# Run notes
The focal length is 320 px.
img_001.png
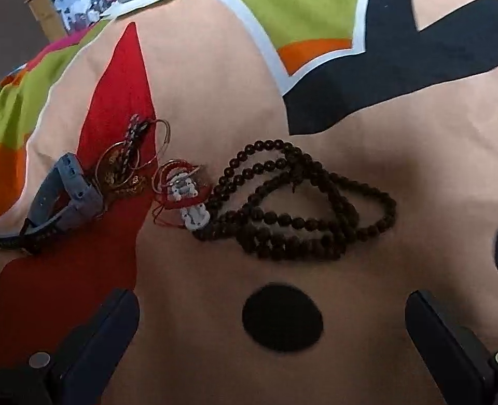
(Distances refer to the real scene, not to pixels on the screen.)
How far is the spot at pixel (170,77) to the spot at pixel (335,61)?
It's about 5.2 inches.

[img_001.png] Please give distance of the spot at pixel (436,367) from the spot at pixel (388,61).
About 6.5 inches.

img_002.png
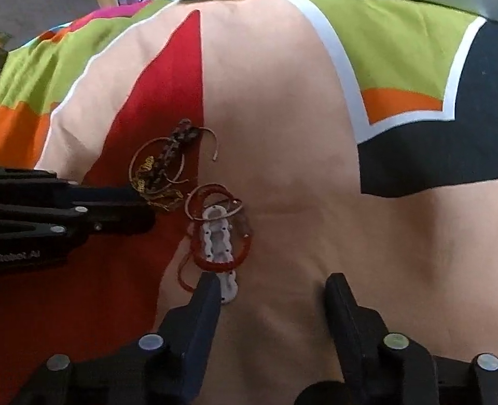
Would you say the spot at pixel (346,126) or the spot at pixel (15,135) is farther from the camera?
Farther: the spot at pixel (15,135)

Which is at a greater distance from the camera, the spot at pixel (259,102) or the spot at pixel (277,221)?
The spot at pixel (259,102), it's more distant.

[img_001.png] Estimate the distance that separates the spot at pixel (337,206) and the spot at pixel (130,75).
About 8.6 inches apart.

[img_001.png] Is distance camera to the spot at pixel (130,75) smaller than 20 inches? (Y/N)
Y

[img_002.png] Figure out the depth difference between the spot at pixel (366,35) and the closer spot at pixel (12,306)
2.1 inches, approximately.

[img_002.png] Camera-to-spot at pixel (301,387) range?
3.5 inches.

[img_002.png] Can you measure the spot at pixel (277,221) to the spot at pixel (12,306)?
About 6.0 inches apart.

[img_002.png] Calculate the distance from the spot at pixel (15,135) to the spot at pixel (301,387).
Roughly 13.3 inches in a straight line.

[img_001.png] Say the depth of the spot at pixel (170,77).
Somewhere near 9.4 inches.

